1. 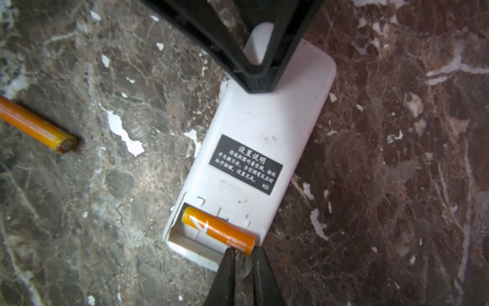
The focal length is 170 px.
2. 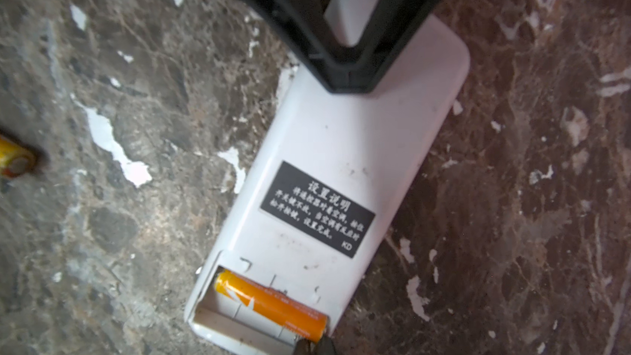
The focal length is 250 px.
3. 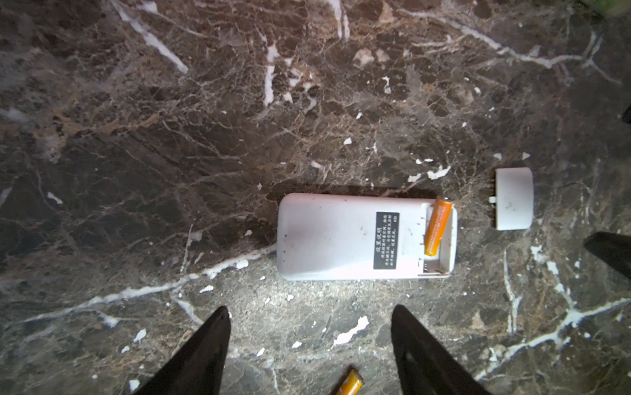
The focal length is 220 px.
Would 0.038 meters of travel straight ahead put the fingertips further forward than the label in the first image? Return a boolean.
True
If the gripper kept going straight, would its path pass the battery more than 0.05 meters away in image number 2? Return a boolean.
False
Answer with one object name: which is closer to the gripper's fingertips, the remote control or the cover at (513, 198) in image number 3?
The remote control
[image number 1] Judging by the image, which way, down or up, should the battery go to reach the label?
Up
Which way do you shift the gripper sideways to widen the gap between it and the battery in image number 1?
Right
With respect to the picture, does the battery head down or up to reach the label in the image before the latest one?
Up
